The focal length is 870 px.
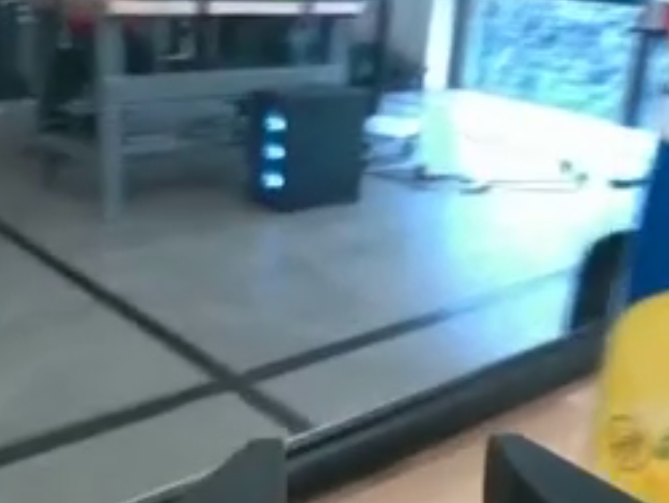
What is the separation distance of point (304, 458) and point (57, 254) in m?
3.034

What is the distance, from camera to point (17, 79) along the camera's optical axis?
495.8 cm

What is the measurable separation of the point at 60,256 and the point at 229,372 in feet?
3.665

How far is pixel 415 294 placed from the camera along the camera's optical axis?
3.073 m

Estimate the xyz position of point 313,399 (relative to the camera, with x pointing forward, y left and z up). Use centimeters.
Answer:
(228.3, 5.8, -39.3)

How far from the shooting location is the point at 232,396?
2.267 meters

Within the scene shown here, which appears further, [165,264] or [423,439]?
[165,264]

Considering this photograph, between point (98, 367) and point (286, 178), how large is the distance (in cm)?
163.7

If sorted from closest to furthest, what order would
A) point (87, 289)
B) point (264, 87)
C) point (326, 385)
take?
1. point (326, 385)
2. point (87, 289)
3. point (264, 87)

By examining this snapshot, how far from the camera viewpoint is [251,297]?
2.945 meters

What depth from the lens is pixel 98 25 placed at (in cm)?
332.4

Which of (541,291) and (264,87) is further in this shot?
(264,87)

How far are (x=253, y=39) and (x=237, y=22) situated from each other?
0.385ft

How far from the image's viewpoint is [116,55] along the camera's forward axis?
3.446 meters

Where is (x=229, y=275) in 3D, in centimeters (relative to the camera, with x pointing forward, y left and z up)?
(312.9, 37.9, -9.0)

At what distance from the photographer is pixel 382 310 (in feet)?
9.568

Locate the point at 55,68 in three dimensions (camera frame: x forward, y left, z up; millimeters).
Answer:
(3805, 1214, 787)

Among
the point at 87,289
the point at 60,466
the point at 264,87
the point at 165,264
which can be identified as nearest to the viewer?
the point at 60,466

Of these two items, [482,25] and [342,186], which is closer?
[342,186]

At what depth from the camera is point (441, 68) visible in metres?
5.758

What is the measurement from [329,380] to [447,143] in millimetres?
2884

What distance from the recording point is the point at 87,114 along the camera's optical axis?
382.3cm

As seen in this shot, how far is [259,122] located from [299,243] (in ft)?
2.083
